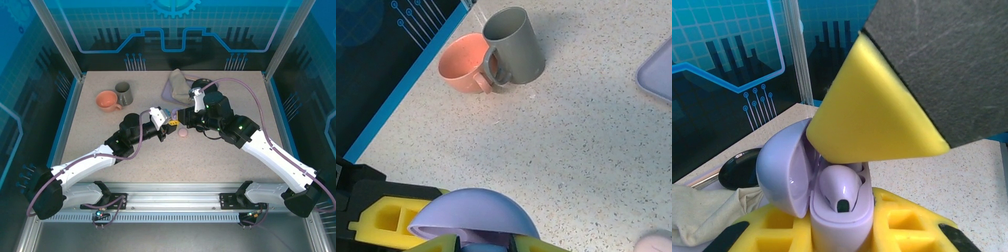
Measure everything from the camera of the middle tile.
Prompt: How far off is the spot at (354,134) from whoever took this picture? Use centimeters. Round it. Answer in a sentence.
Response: The camera is separated from the spot at (354,134) by 70 centimetres.

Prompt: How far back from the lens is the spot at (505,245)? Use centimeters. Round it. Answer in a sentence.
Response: From the look of it, the spot at (505,245) is 9 centimetres from the camera.

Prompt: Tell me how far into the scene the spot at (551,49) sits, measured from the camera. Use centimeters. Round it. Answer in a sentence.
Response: Looking through the camera, the spot at (551,49) is about 58 centimetres away.

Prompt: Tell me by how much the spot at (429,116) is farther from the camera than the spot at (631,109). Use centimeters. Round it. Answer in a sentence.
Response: Relative to the camera, the spot at (429,116) is deeper than the spot at (631,109) by 18 centimetres.

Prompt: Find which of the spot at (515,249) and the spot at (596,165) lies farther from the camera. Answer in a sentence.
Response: Out of the spot at (515,249) and the spot at (596,165), the one further from the camera is the spot at (596,165).

